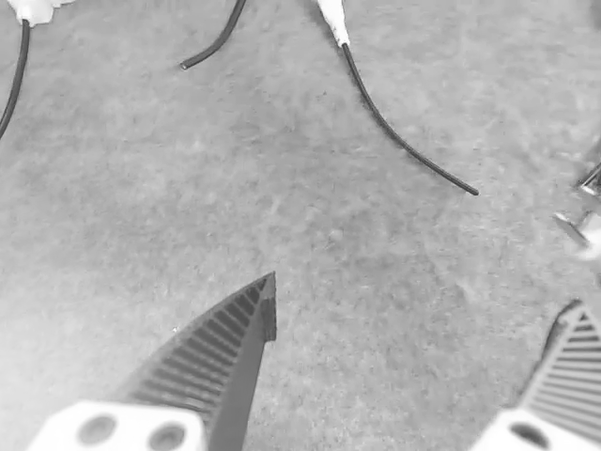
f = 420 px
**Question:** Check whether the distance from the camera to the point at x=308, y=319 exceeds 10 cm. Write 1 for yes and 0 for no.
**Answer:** 1

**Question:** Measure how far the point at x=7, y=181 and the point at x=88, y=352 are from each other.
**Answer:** 12.3 cm.

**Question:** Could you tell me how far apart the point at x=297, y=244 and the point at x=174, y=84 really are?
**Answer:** 13.4 cm.

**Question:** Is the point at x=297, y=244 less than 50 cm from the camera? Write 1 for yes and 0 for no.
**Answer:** 1

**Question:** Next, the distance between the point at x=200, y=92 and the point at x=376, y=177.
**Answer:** 12.6 cm.

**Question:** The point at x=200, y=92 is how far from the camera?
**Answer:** 27.6 cm.

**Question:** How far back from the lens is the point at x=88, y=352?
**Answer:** 24.5 cm.

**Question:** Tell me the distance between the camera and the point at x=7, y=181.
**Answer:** 27.1 cm.

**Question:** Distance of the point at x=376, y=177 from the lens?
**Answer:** 25.7 cm.

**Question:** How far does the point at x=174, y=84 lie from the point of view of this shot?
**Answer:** 27.8 cm.

